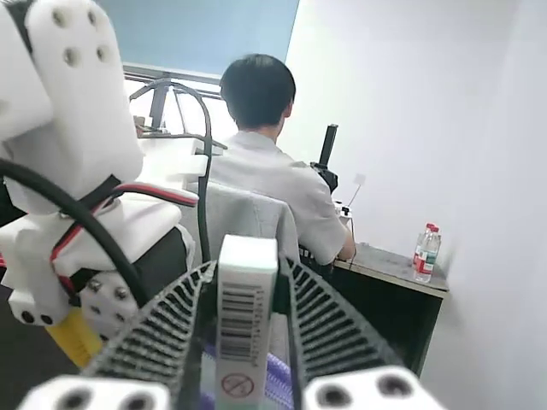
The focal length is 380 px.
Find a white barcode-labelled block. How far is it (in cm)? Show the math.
Pixel: (244, 325)
Edges: (217, 321), (269, 323)
Size in pixels = sqrt((269 - 217)**2 + (323 - 321)**2) = 52 px
Actual size ~ 1.8 cm
Distance = focal length * actual size / size in pixels = 380 * 1.8 / 52 = 13.2 cm
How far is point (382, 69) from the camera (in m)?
1.855
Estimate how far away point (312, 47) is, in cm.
195.9
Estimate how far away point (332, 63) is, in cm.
193.3
